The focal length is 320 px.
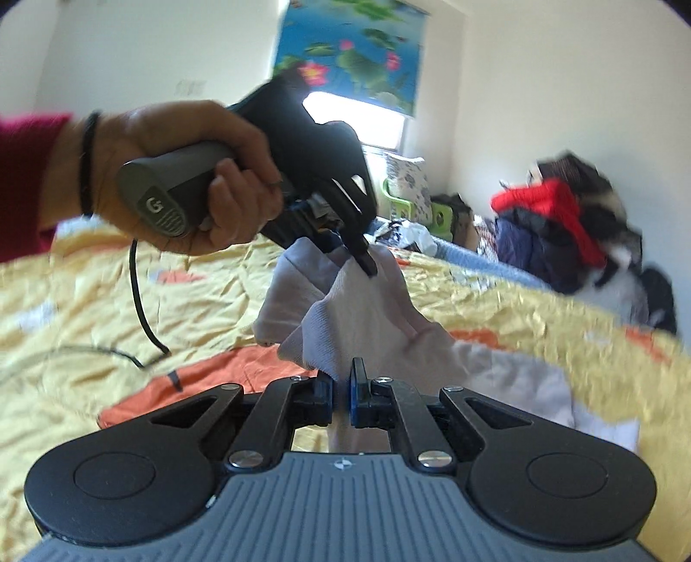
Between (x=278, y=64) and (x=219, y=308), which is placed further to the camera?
(x=278, y=64)

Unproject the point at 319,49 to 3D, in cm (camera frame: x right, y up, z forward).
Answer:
(-15.4, 174.1, 186.4)

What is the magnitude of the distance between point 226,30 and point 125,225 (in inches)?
90.64

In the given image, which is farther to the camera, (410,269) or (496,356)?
(410,269)

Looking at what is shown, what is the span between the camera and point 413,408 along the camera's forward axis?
78 mm

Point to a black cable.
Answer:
[141,312]

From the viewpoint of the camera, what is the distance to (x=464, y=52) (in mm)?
2321

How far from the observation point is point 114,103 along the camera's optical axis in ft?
4.647

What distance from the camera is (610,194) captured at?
4.276ft

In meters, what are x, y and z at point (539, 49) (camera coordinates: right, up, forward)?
(1.568, 1.898, 1.625)

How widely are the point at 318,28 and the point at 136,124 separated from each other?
2471 millimetres

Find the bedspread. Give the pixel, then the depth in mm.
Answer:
(87, 303), 330 mm

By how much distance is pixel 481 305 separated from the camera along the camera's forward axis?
51.6 centimetres

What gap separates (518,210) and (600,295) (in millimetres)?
611

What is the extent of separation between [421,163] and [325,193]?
7.505ft

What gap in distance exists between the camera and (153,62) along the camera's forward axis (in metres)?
1.422

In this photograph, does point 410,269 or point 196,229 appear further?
point 410,269

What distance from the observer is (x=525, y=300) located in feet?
1.876

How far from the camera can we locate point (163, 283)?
16.78 inches
